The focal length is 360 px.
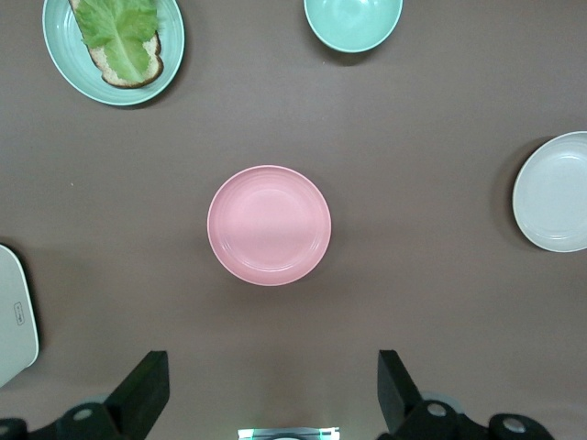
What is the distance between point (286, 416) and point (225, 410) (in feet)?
0.384

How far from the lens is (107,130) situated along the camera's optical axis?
559mm

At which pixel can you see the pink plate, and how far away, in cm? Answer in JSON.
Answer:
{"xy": [269, 225], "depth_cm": 59.3}

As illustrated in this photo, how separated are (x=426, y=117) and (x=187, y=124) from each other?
0.378 metres

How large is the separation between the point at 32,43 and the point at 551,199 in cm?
85.3

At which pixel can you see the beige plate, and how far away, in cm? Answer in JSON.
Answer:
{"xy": [552, 191], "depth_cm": 57.9}

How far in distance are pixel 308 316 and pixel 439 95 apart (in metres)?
0.425

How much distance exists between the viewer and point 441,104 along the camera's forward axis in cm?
55.8

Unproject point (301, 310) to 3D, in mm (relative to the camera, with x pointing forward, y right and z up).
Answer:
(628, 9, -152)

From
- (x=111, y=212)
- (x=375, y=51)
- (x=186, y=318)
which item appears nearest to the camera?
(x=375, y=51)

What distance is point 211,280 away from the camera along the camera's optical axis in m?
0.614

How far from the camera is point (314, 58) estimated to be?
54.1cm

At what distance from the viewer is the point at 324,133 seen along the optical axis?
566 mm

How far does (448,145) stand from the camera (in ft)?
1.873

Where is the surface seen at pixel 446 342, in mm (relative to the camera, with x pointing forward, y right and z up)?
(644, 273, -216)

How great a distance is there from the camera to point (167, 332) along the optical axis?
63.3 centimetres

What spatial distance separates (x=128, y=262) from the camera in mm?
605

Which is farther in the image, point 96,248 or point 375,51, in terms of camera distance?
point 96,248

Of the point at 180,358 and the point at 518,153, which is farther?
the point at 180,358
